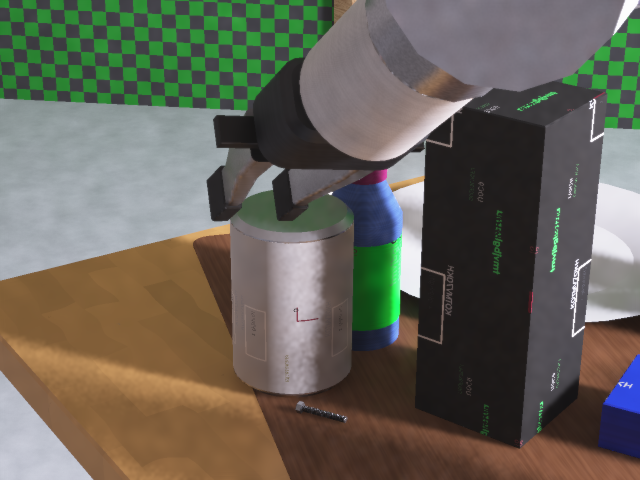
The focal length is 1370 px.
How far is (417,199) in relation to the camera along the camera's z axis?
108.0 centimetres

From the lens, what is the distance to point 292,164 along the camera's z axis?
0.608 metres

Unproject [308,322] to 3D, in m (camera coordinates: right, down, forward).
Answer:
(-0.007, 0.049, 0.806)

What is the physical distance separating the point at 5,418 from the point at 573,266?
1656 millimetres

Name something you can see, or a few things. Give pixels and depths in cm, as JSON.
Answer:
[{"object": "can", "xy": [292, 296], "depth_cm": 79.8}, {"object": "bolt", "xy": [319, 412], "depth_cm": 80.8}]

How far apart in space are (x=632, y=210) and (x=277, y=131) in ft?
1.774

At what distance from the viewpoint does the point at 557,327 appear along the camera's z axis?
77.8 centimetres

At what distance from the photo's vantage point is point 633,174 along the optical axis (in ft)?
10.704

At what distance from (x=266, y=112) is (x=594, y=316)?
0.377m

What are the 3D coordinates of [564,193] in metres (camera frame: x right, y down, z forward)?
(0.132, -0.025, 0.738)

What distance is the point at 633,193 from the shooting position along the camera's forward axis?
1.088 metres

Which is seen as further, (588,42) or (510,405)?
(510,405)

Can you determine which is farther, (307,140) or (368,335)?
(368,335)

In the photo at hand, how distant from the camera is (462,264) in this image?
29.98 inches

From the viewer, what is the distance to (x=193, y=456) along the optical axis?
0.774 meters

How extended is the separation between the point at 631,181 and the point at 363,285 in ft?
8.098

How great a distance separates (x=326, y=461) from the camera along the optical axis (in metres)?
0.769

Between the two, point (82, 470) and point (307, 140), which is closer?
point (307, 140)
